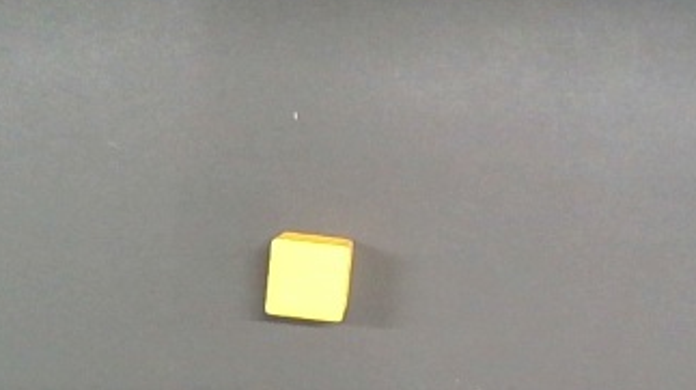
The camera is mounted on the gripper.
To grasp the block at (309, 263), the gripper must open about 5.3 cm.
